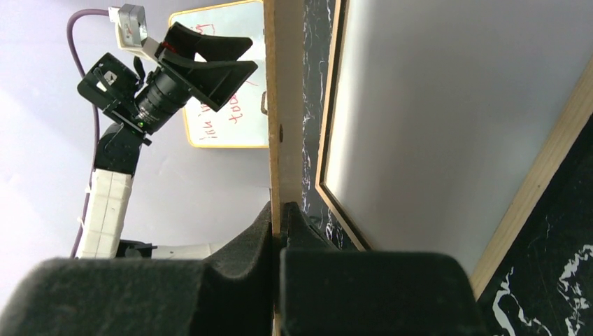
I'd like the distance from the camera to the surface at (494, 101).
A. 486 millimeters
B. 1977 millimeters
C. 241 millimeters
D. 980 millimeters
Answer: C. 241 millimeters
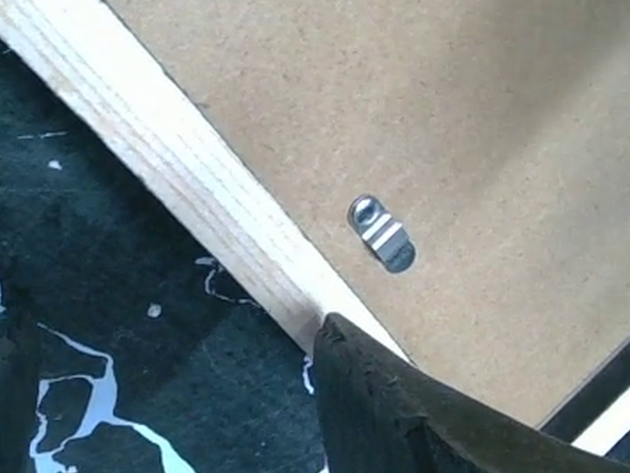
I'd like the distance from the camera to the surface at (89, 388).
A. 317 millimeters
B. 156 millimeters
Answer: B. 156 millimeters
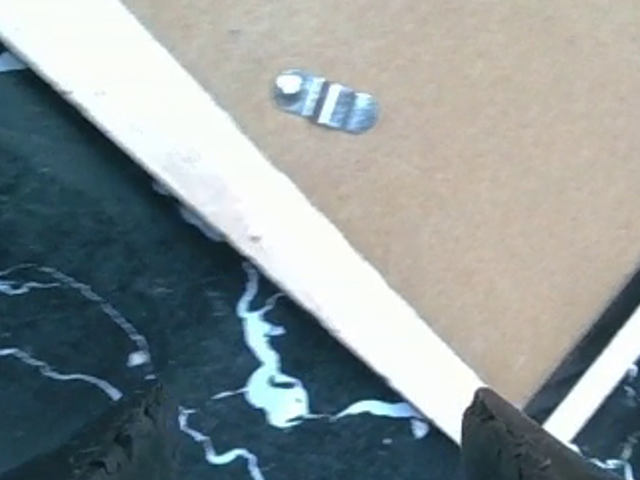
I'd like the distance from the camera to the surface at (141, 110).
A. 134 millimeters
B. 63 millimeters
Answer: A. 134 millimeters
